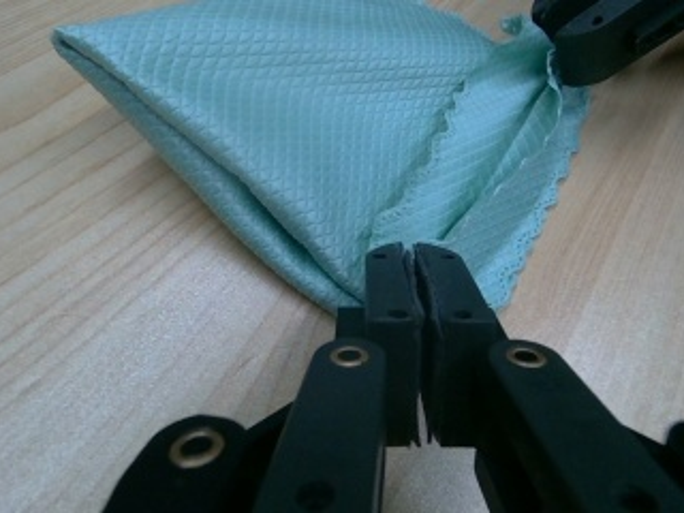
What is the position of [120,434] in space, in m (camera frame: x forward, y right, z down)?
(0.098, -0.046, 0.037)

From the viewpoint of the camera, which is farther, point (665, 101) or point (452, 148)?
point (665, 101)

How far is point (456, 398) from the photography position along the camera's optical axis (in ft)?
0.24

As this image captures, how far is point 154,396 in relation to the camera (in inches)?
4.02

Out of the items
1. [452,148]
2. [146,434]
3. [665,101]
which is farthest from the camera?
[665,101]

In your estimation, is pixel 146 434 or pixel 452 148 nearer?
pixel 146 434

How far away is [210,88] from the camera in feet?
0.32

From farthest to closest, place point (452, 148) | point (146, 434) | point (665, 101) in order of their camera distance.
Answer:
point (665, 101) > point (452, 148) > point (146, 434)

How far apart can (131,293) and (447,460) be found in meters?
0.08

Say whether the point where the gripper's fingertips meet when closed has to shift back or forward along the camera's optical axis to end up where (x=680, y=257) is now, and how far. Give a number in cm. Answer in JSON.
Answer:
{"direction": "forward", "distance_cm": 2.3}

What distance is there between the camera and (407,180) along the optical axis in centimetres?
11.7

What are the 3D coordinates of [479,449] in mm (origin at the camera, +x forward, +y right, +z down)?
(72, 22, 31)

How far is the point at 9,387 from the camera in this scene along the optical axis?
10.0cm

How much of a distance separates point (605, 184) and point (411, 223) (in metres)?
0.08

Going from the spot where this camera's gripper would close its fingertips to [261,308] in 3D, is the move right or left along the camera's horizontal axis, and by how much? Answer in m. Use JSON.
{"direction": "left", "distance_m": 0.034}

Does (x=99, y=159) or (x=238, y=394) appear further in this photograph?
(x=99, y=159)

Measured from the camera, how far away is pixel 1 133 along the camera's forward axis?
133 millimetres

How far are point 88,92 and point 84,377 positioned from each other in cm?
8.9

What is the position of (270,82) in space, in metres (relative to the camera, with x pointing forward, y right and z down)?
(0.102, -0.016, -0.038)

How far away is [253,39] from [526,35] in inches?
4.06

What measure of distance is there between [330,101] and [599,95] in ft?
0.39

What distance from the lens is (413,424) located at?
0.242 ft

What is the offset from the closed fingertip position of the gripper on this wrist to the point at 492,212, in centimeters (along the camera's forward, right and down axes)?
(0.9, 2.5, -1.9)

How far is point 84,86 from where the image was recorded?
0.14m

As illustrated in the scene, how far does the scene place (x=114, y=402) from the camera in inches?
3.96

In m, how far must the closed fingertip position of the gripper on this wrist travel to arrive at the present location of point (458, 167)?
0.04

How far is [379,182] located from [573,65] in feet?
0.26
